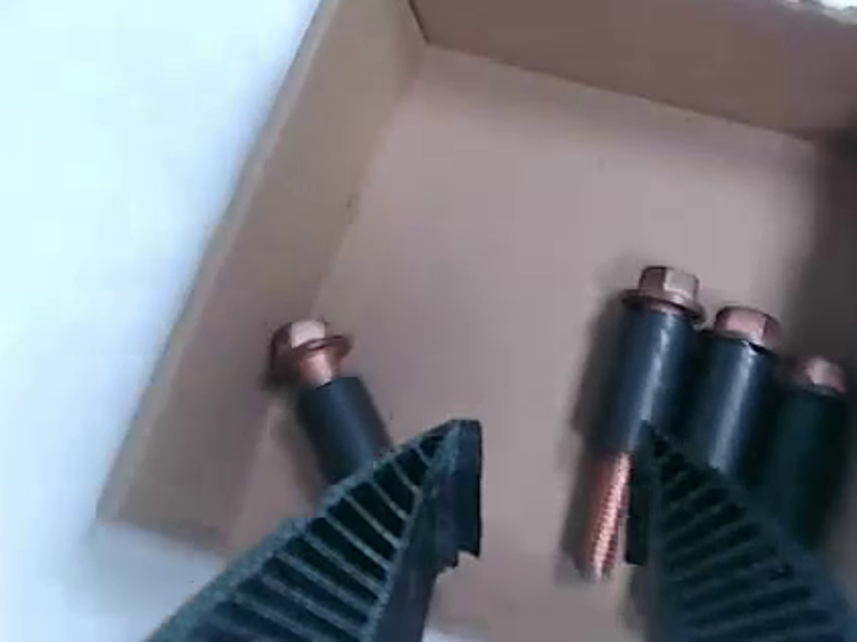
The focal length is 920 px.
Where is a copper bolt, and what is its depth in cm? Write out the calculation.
Location: (309, 353)
Endpoints: (270, 353), (345, 353)
Apparent size = 345 − 270 = 75 px
Actual size ≈ 1.9 cm
Distance = focal length × actual size ÷ apparent size = 920 × 1.9 ÷ 75 = 23.3 cm
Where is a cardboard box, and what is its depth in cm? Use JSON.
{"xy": [517, 119], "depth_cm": 25.2}
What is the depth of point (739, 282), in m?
0.234
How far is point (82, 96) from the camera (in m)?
0.267
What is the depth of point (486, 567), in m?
0.221
